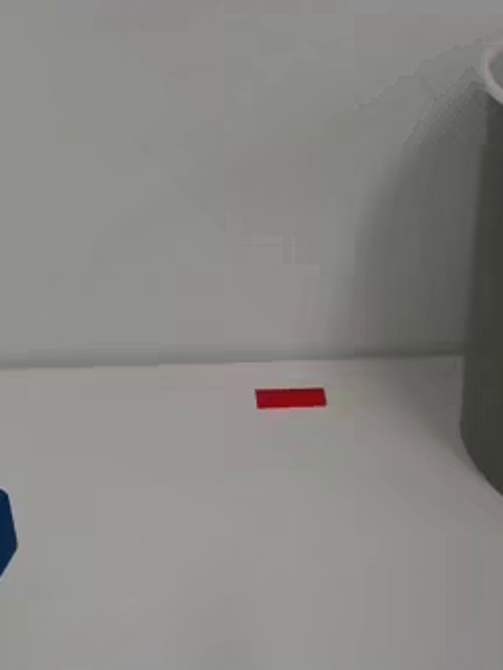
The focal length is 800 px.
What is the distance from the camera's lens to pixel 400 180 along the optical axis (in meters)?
0.49

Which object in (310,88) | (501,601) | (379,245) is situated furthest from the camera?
(379,245)

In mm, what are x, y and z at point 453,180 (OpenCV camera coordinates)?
(128, -98, 493)

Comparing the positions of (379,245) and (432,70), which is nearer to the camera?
(432,70)

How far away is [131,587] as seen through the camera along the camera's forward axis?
1.353 feet

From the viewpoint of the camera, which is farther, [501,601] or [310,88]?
[310,88]

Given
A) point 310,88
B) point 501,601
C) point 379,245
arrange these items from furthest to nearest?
point 379,245 → point 310,88 → point 501,601

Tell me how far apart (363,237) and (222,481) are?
0.581 ft

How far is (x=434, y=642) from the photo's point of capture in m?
0.39

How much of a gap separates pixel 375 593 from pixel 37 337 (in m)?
0.28

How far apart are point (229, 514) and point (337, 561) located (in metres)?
0.07

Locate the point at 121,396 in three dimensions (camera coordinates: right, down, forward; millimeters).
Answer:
(-84, 39, 533)

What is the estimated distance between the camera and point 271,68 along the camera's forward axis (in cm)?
44.7

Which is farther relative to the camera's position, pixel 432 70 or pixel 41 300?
pixel 41 300

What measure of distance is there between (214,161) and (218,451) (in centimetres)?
17.4

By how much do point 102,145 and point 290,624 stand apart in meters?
0.28

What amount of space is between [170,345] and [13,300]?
0.344ft

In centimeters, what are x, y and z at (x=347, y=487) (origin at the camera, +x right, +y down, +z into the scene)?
(5.6, 8.7, 46.6)

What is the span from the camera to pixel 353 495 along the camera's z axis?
0.46m

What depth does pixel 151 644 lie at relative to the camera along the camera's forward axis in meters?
0.39

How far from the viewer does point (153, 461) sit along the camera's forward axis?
0.48m

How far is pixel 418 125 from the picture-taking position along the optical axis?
18.50 inches

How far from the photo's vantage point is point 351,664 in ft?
1.24
